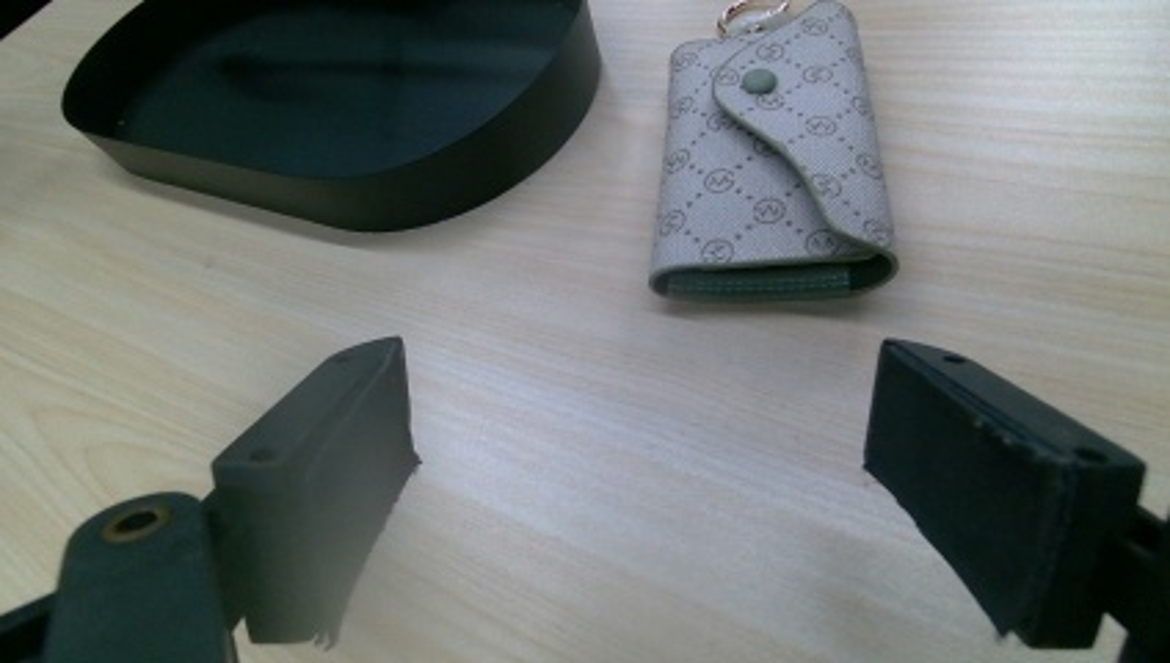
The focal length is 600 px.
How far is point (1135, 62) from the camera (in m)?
0.185
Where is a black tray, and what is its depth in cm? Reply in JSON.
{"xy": [354, 114], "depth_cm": 27.5}
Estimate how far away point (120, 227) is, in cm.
27.8
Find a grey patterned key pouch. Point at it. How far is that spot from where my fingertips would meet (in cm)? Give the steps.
Where the fingertips would meet: at (631, 366), depth ≈ 11.2 cm
Grey patterned key pouch: at (774, 205), depth ≈ 16.4 cm
Ahead = object depth - fingertip depth = 16.4 - 11.2 = 5.2 cm
Right of the fingertips ≈ 4.3 cm
Down from the fingertips ≈ -4.1 cm
Total distance = √(ahead² + right² + down²) = √(5.2² + 4.3² + (-4.1)²) = 7.9 cm
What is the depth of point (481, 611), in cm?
14.7
